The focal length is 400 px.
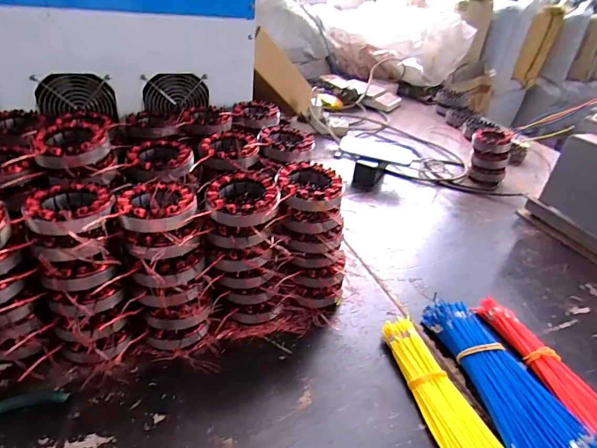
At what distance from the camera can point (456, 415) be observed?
17.59 inches

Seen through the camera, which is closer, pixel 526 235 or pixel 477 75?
pixel 526 235

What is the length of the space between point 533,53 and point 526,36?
139 mm

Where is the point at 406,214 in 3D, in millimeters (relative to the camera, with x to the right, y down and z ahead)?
(235, -20, 876)

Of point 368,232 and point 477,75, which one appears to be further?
point 477,75

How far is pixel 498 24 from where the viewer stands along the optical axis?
1877 millimetres

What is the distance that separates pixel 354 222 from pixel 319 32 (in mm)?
1074

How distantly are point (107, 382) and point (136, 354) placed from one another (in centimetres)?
5.1

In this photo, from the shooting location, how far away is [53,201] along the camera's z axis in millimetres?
450

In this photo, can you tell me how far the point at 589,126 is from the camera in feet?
2.78

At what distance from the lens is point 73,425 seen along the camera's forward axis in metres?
0.42

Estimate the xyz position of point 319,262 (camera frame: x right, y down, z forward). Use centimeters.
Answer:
(2.9, 5.3, 55.9)

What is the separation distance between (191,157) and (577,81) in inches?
96.07

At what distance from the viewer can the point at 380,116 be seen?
135.6cm

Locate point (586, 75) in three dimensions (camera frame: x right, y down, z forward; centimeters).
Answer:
(157.6, -81.0, 220.5)

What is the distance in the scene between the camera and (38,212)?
404 millimetres

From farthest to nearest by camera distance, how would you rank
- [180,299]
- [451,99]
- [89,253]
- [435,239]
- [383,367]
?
1. [451,99]
2. [435,239]
3. [383,367]
4. [180,299]
5. [89,253]

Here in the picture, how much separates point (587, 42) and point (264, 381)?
98.18 inches

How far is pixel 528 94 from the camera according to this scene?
2.08 metres

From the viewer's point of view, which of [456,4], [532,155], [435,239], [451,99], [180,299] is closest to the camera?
[180,299]

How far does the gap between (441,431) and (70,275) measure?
43.2 cm

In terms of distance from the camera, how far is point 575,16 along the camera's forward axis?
6.492 ft

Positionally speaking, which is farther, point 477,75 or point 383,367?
point 477,75
